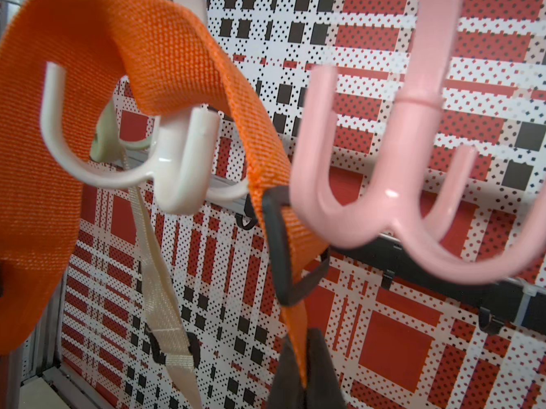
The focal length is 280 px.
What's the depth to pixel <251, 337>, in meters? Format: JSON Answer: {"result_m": 0.416}
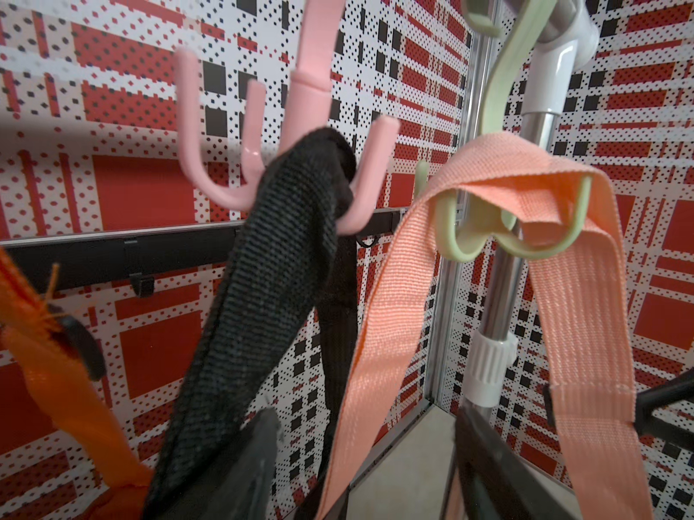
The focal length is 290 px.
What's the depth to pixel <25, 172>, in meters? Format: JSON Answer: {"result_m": 0.205}
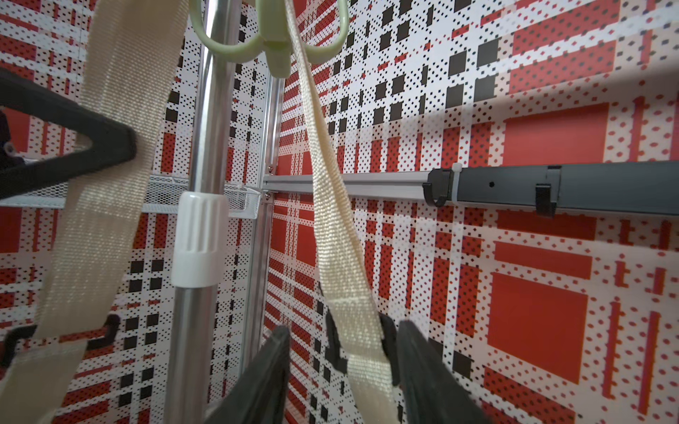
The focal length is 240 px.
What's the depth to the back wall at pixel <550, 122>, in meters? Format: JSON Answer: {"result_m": 0.208}
